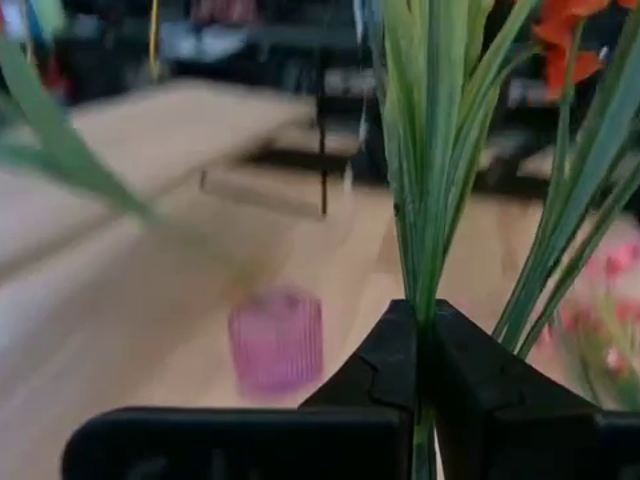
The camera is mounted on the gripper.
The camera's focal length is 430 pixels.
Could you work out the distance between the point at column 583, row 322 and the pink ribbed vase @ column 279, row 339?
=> 26.6 centimeters
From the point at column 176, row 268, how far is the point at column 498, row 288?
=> 34.2 centimeters
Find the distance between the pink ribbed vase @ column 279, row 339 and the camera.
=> 30.2 centimeters
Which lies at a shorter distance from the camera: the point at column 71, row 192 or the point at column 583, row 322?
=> the point at column 71, row 192
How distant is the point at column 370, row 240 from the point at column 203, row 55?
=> 149.1 centimeters
